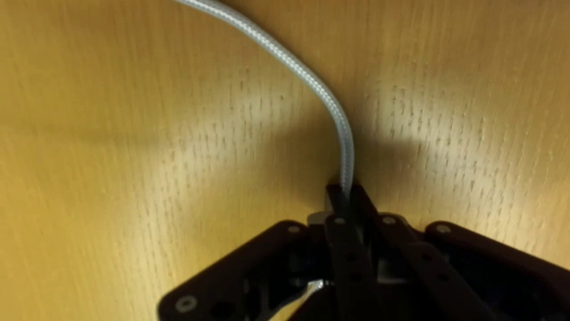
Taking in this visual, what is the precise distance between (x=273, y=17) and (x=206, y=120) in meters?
0.058

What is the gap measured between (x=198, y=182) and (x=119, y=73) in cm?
6.5

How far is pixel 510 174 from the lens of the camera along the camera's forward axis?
0.162 metres

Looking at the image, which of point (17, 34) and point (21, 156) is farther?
point (21, 156)

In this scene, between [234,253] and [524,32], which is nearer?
[234,253]

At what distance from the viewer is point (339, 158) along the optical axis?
0.165 metres

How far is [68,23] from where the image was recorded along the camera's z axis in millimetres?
152

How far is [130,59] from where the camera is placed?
0.510ft

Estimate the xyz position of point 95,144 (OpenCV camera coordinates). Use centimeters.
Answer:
(-10.0, -0.9, 17.1)

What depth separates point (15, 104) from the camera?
167 millimetres

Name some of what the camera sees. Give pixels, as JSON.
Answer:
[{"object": "rope", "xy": [320, 88]}]

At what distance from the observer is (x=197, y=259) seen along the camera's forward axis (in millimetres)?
192

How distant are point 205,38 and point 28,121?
10.5 centimetres

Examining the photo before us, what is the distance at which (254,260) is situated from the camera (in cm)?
10.2

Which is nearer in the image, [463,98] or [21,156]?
[463,98]

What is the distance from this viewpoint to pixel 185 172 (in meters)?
0.173

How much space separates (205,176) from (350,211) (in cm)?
7.8

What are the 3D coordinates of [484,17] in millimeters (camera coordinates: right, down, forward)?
(84, -62, 139)
